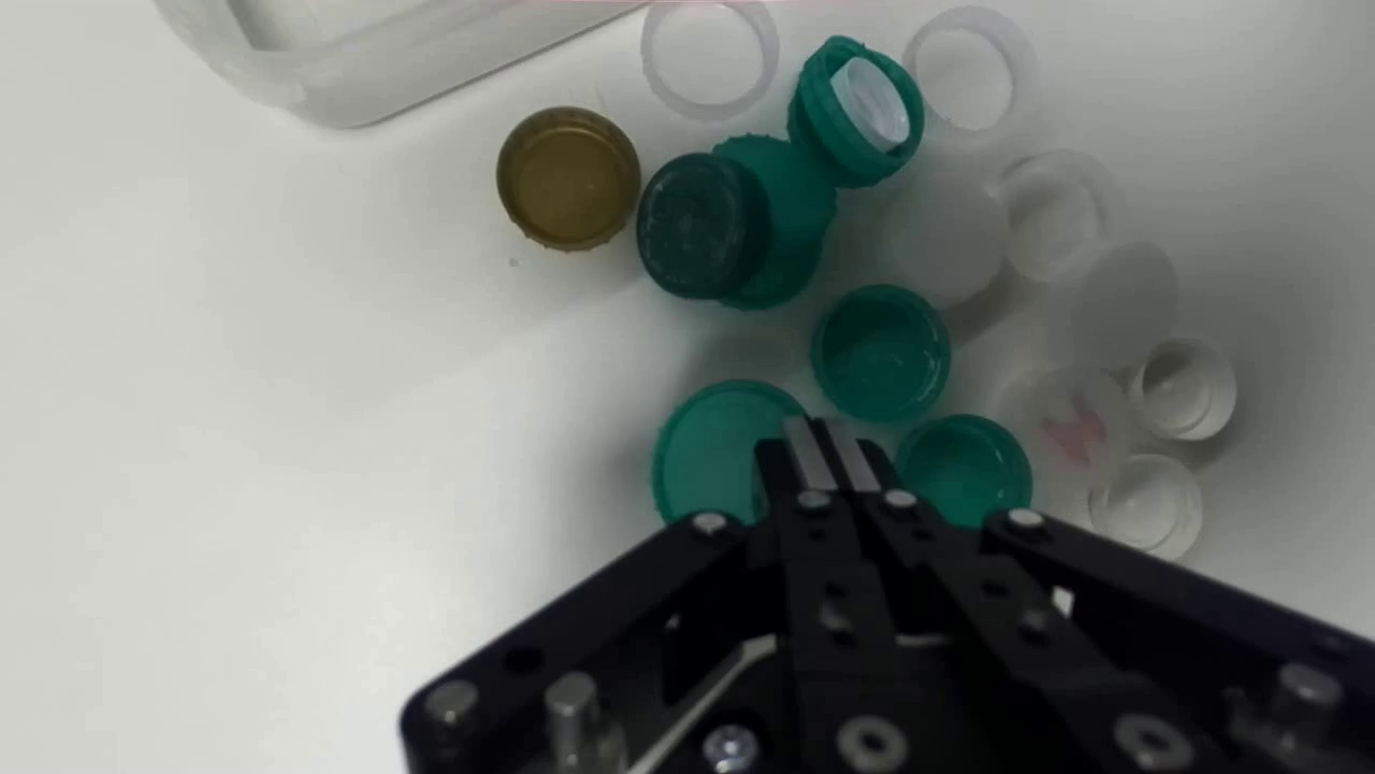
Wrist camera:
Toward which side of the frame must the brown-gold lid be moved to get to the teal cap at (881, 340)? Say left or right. right
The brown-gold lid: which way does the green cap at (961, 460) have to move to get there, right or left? left
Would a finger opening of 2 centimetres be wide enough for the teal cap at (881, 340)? no
